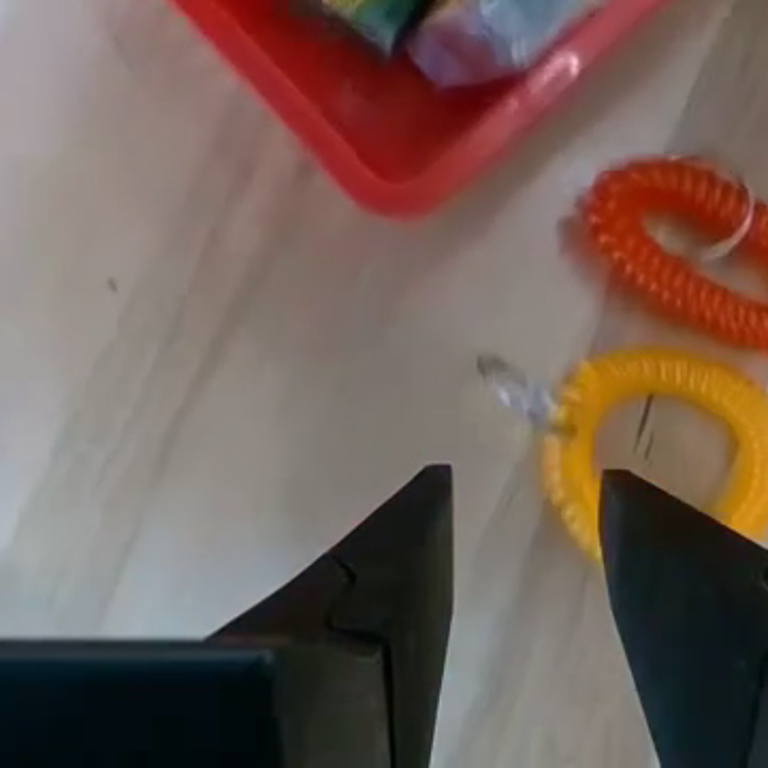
The orange coil at pixel [717, 254] is located 76 millimeters from the end effector's fingertips.
The straight-line distance between the gripper tips and the red basket at pixel [395, 133] is 80 millimeters.
The left/right displacement of the yellow coil at pixel [666, 442] relative to the tool tip is 34 millimeters to the right.
